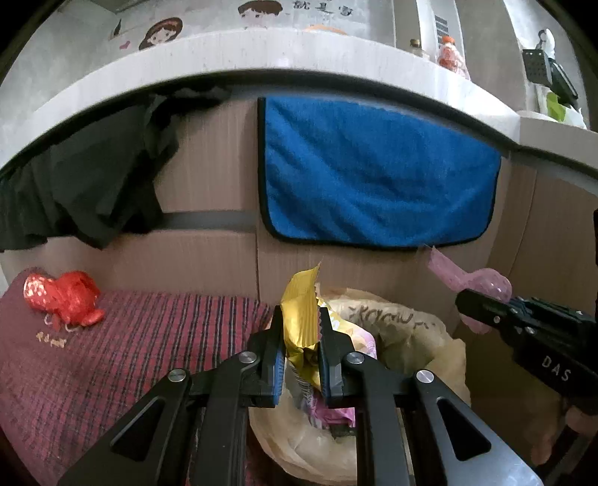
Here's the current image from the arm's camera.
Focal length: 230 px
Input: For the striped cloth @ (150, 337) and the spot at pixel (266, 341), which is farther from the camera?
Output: The striped cloth @ (150, 337).
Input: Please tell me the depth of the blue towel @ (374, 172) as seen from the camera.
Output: 0.237m.
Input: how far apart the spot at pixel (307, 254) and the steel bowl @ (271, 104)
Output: I can't answer that: there isn't a steel bowl in the photo.
